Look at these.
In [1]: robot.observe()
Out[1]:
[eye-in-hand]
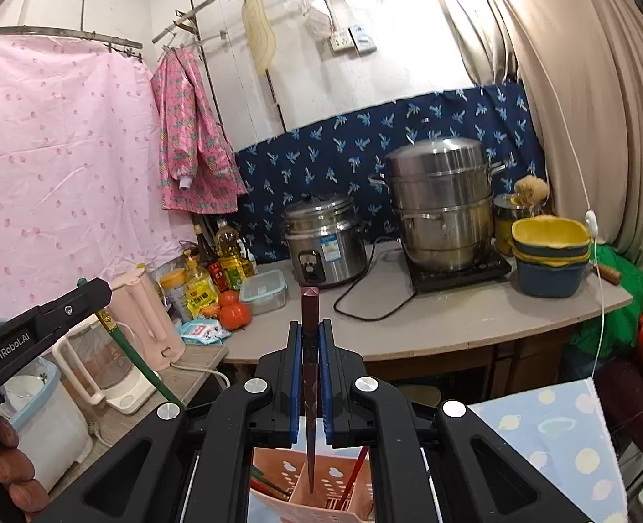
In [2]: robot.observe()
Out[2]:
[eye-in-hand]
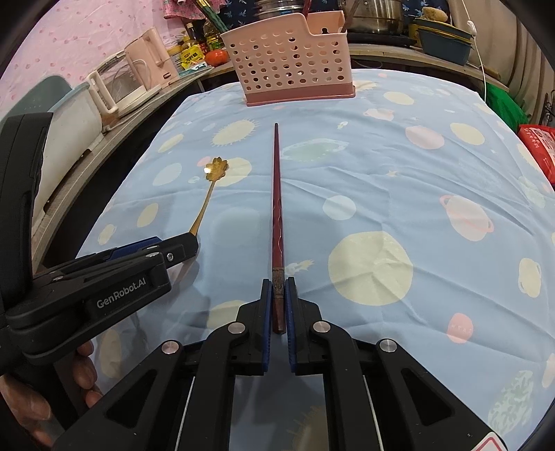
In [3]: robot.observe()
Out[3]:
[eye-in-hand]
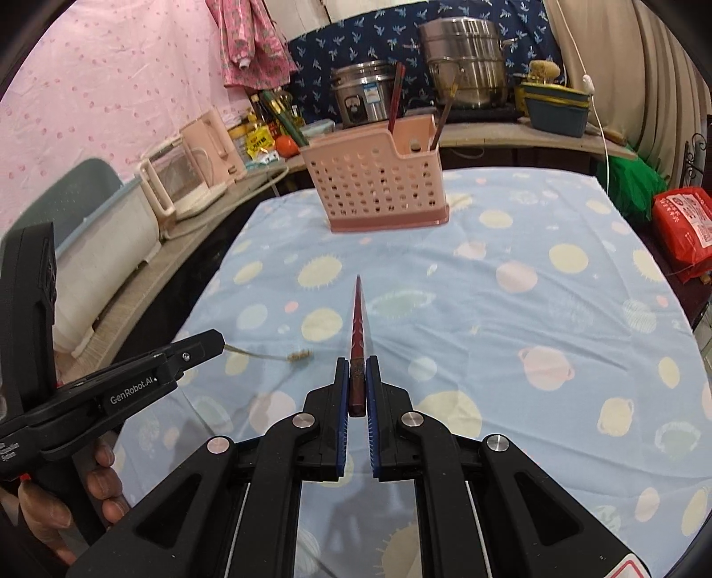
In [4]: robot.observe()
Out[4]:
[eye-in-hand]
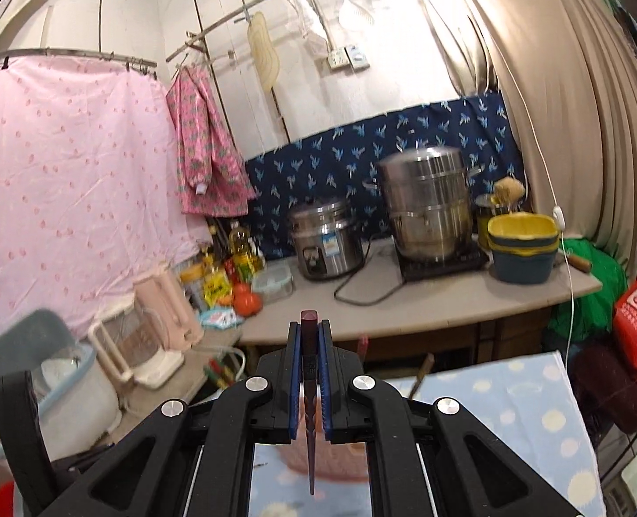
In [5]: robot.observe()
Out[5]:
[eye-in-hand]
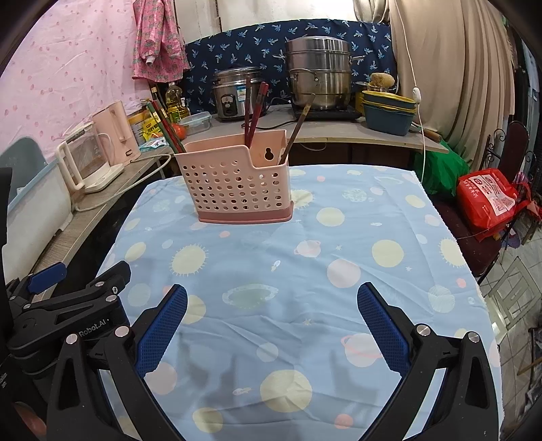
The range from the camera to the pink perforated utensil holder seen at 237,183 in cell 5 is 0.33 metres.
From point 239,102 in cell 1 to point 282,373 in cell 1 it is 1.29 metres.
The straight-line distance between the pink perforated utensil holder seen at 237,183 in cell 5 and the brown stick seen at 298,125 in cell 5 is 0.14 metres.
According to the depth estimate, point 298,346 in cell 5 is 0.21 metres from the camera.
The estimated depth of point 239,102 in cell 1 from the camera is 1.08 metres.
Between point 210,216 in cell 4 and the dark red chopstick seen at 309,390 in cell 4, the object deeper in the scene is point 210,216 in cell 4.
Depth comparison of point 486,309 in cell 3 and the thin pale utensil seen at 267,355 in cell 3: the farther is the thin pale utensil seen at 267,355 in cell 3.
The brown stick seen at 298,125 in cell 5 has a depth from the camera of 0.30 metres.
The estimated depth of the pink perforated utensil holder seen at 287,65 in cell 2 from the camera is 0.25 metres.
